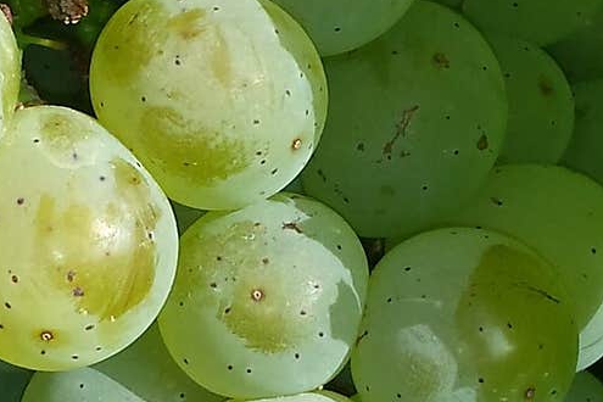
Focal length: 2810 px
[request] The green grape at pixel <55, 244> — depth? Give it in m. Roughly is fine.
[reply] Somewhere near 0.17 m.
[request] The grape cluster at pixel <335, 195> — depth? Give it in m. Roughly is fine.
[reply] Somewhere near 0.18 m.
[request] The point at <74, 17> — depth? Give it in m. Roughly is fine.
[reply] Somewhere near 0.18 m.
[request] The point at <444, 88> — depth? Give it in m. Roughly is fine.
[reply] Somewhere near 0.18 m.
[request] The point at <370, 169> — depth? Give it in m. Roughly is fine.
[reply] Somewhere near 0.18 m.
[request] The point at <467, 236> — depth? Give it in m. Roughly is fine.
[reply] Somewhere near 0.18 m.
